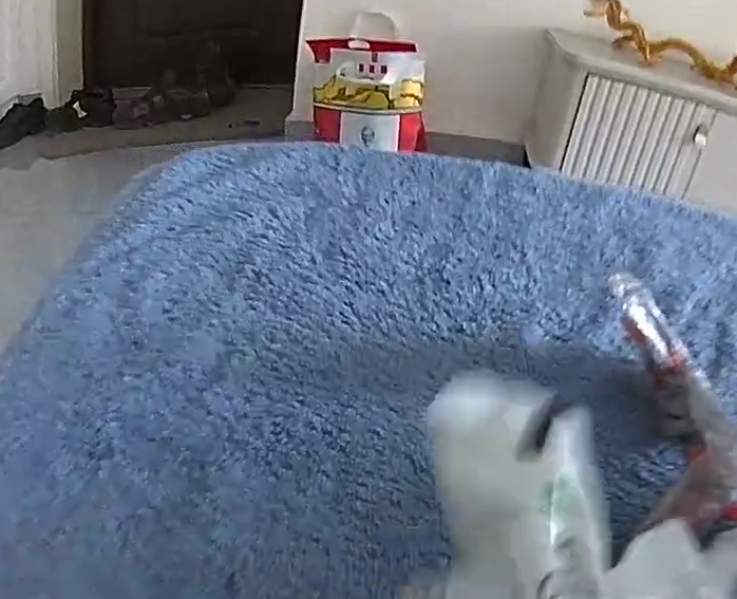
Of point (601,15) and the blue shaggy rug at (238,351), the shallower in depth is the blue shaggy rug at (238,351).
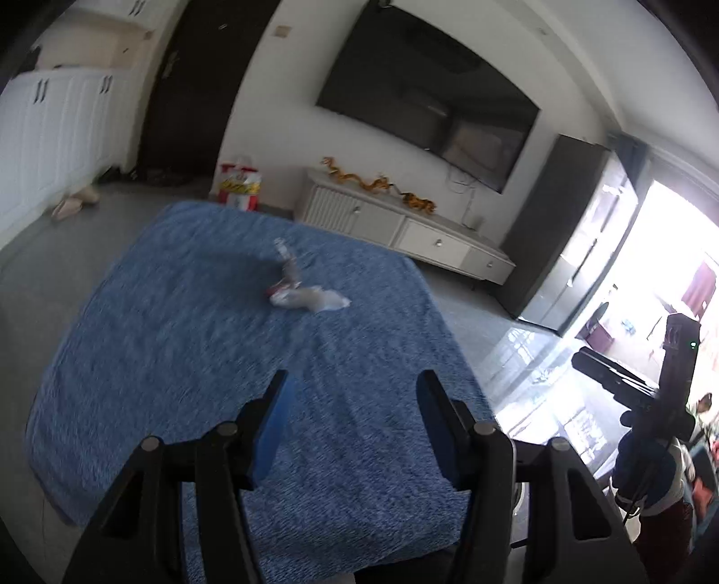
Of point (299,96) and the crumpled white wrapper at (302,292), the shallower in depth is the crumpled white wrapper at (302,292).
